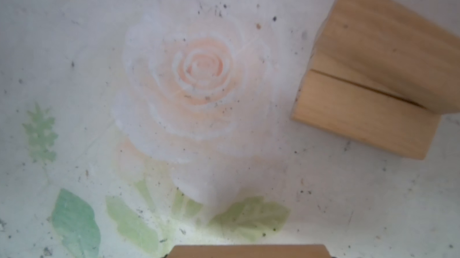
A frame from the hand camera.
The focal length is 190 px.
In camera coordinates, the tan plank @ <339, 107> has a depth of 10.3 cm.
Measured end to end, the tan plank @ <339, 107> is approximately 7.5 cm.
